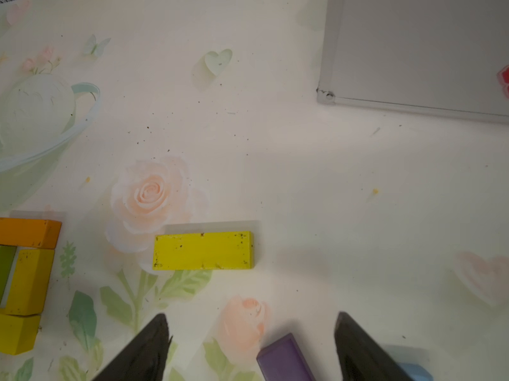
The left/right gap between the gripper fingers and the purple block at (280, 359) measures 20 mm right.
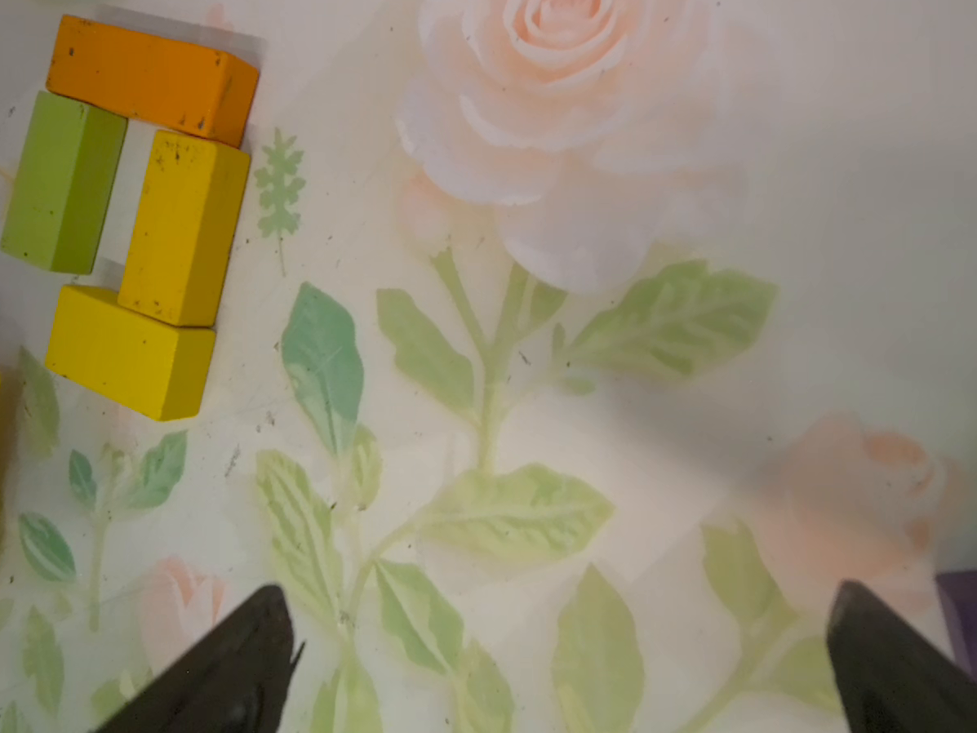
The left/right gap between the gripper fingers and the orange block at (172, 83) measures 136 mm left.
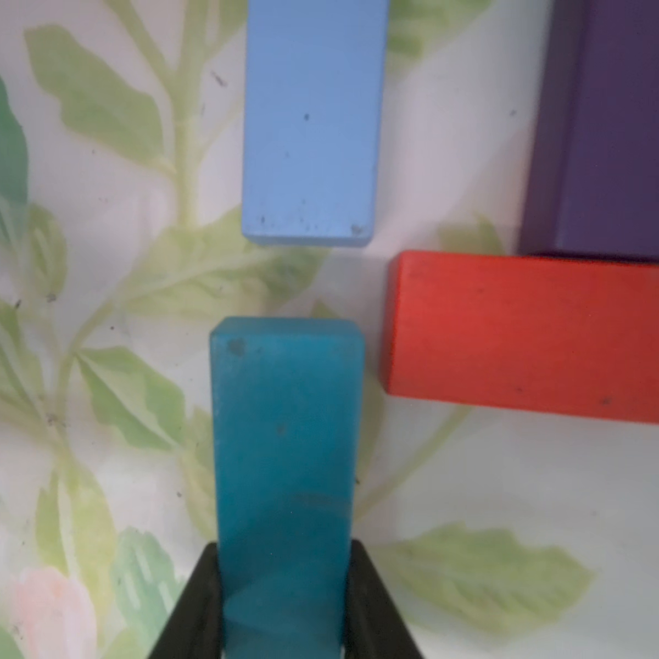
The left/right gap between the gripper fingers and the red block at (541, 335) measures 53 mm right.
